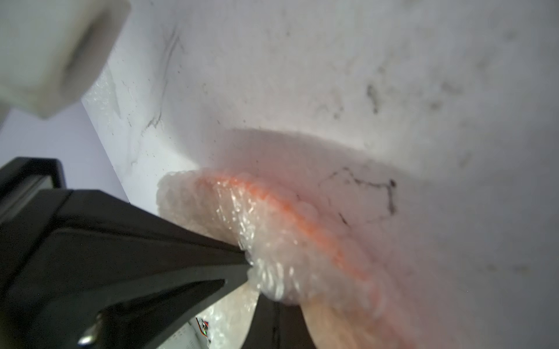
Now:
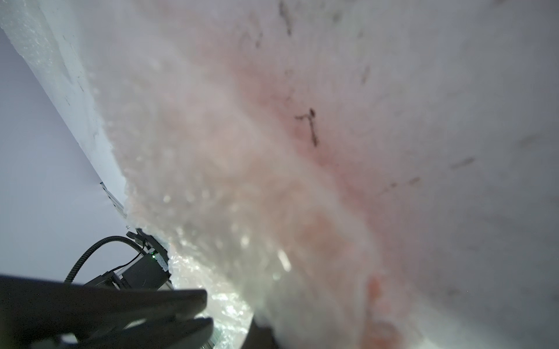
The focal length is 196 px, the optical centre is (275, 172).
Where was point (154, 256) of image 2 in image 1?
hidden
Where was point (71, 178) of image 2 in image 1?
hidden
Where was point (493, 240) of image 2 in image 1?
out of view
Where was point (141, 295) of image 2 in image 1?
moved
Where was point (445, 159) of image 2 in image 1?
out of view
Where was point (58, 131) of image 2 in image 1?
[100, 155]
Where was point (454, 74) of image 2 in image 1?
out of view
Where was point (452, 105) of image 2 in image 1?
out of view
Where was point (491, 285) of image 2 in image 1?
out of view
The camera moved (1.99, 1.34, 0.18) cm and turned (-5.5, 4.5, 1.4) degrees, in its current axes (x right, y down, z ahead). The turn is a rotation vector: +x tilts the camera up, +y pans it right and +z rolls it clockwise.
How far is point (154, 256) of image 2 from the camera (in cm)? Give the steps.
Match in image 1: hidden, so can't triangulate
Depth by eye ≈ 36.0 cm
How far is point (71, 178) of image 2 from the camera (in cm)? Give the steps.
Match in image 1: hidden, so can't triangulate
Depth by eye ≈ 49.7 cm
